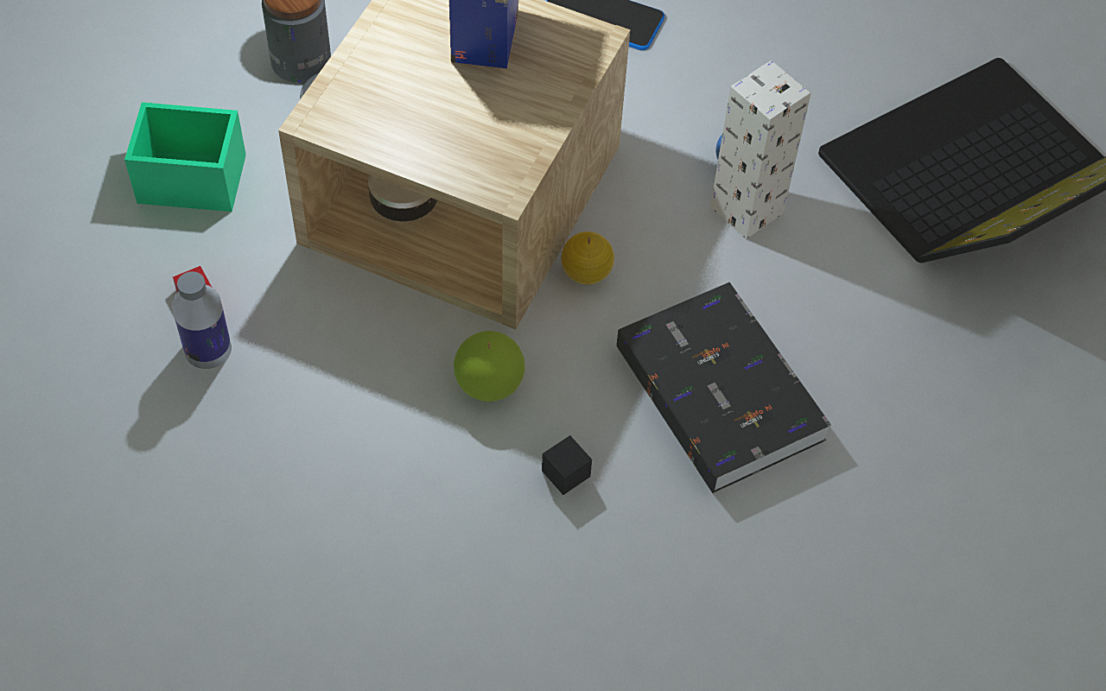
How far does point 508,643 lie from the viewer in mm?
1783

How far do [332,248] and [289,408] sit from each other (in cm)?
21.9

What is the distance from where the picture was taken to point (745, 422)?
1901mm

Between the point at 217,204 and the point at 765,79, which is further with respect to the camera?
the point at 217,204

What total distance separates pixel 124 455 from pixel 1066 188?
114.8 centimetres

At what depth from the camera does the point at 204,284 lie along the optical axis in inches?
73.45

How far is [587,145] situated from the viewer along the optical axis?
2000 mm

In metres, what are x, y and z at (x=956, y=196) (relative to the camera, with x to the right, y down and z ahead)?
(0.506, -0.187, 2.119)

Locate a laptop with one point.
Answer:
(968, 164)

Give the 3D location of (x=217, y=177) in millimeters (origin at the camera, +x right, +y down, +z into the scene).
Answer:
(-404, -202, 2035)

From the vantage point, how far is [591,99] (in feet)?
6.360

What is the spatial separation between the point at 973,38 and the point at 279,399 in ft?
3.481

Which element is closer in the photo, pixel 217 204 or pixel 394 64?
pixel 394 64

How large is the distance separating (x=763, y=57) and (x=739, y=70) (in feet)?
0.136

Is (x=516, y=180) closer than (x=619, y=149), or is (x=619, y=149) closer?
(x=516, y=180)

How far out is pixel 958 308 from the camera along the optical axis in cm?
203.9

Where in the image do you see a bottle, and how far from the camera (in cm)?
(200, 322), 188.5 cm

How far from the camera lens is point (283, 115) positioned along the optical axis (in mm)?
2178

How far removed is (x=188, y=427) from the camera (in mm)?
1917
